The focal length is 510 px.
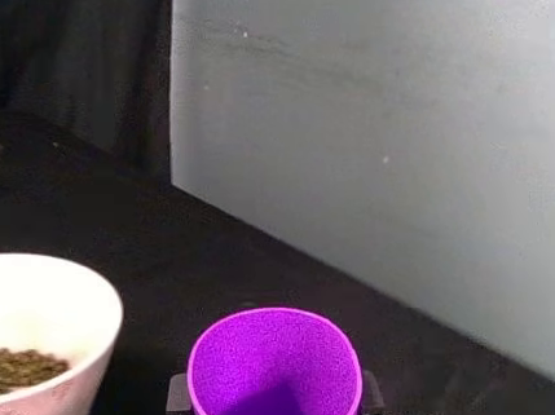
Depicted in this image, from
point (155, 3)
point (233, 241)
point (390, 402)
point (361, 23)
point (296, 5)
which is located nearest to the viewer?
point (390, 402)

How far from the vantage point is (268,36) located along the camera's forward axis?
0.874 metres

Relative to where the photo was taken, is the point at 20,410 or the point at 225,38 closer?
the point at 20,410

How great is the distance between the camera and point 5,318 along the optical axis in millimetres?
311

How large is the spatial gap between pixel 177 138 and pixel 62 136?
1.064ft

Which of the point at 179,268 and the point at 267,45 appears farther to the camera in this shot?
the point at 267,45

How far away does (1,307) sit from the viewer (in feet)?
1.014

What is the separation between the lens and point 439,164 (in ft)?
2.409

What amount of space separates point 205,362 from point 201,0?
921 mm

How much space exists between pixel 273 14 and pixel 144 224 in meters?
0.480

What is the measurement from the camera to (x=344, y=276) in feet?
1.666

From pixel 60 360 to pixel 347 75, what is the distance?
2.026 ft

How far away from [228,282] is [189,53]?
2.178 feet

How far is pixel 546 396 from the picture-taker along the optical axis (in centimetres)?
39.4

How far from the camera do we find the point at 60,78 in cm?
94.3

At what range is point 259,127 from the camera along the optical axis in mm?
929

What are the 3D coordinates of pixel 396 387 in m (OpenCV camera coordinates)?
(0.086, 0.130, 0.376)

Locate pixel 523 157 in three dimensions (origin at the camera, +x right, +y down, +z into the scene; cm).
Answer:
(30.9, -6.4, 66.5)

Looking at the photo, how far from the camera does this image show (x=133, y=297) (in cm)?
42.5

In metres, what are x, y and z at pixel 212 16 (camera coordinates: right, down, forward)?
(-0.121, -0.359, 0.943)

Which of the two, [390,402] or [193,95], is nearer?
[390,402]

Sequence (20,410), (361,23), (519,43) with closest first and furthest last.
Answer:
(20,410), (519,43), (361,23)

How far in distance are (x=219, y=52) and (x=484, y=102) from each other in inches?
19.24
